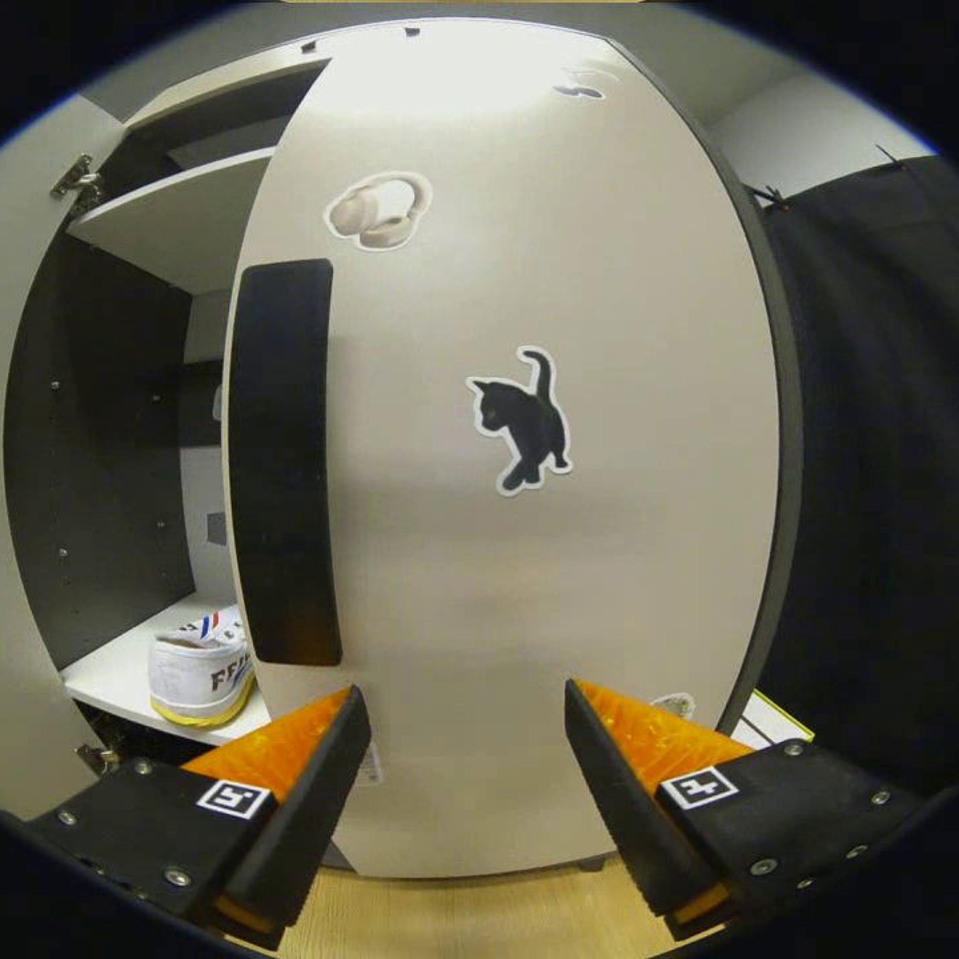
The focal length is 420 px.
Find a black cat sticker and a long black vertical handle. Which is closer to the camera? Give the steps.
Black cat sticker: at (522, 420), depth ≈ 15.8 cm
Long black vertical handle: at (284, 460), depth ≈ 12.0 cm
Depths: 12.0 < 15.8
Answer: long black vertical handle
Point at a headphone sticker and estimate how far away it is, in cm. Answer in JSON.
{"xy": [377, 213], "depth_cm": 14.4}
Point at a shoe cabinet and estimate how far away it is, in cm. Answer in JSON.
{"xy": [116, 441], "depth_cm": 39.8}
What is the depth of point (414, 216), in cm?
14.5
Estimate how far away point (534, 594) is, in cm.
16.8
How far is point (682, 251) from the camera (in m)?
0.151
